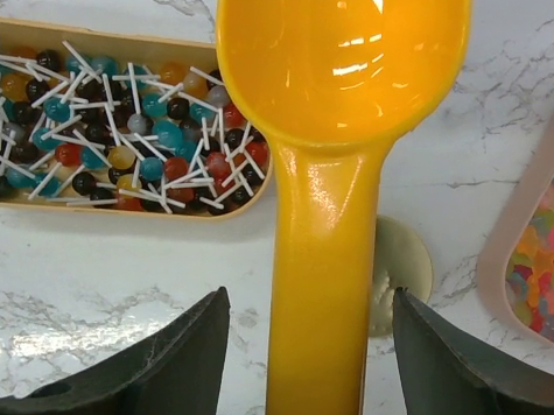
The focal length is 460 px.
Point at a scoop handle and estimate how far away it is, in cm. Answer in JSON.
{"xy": [327, 191], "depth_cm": 10.0}
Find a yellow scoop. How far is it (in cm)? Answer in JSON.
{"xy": [337, 54], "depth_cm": 11.4}
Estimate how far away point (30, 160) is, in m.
0.272
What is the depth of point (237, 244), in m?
0.305
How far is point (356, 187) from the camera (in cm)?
10.0
